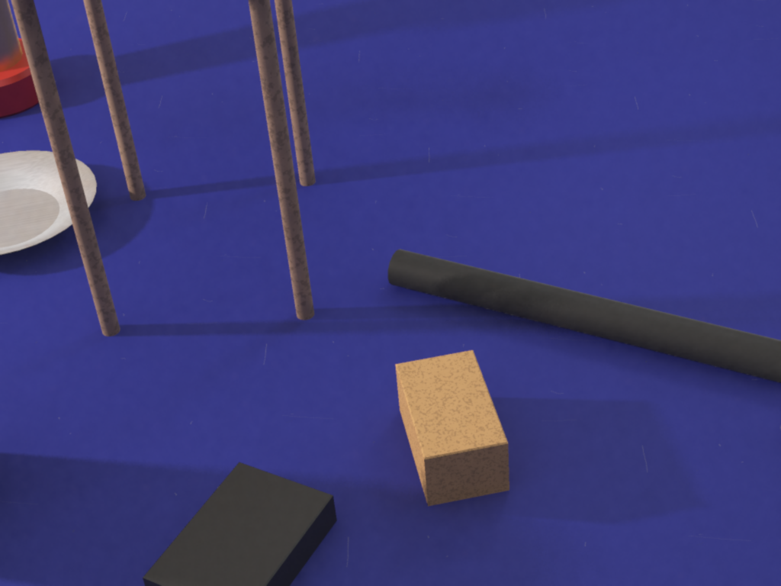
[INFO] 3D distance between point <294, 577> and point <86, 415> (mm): 195
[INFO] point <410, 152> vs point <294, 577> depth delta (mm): 327
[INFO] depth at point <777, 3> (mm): 1178
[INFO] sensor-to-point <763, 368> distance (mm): 780
